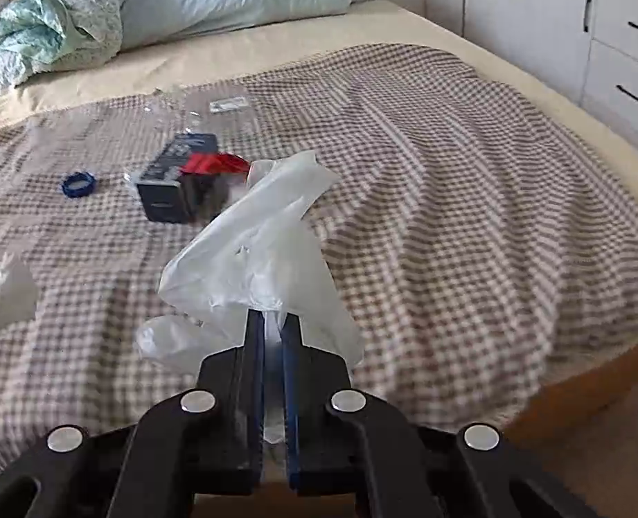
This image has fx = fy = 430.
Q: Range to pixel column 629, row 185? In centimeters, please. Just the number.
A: 51.2
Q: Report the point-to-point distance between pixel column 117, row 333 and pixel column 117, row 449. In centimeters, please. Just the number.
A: 32.8
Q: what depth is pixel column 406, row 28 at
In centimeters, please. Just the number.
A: 115.4
